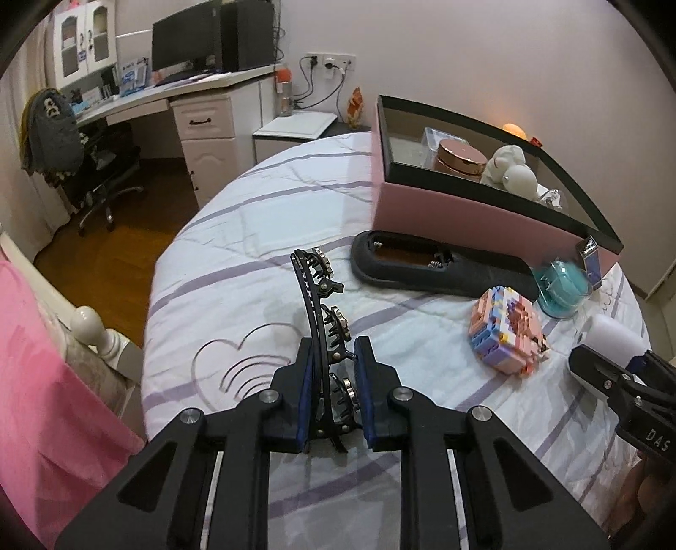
- distance camera to the black-rimmed pink box located at (456, 211): 159 millimeters
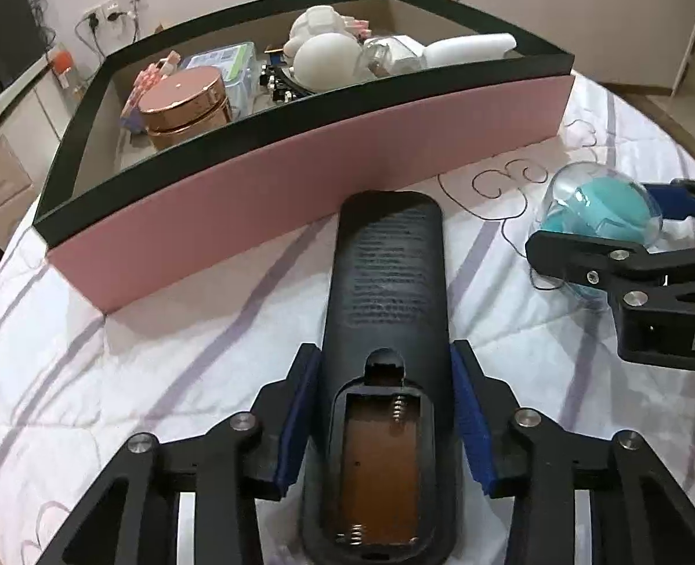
- distance camera to the black remote control located at (386, 284): 128 millimeters
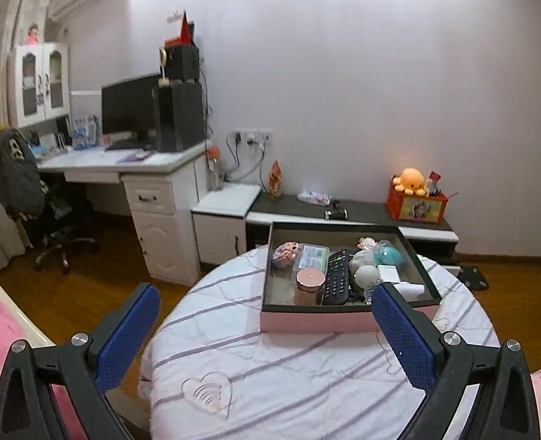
- distance camera to the black remote located at (336, 277): 430 millimeters
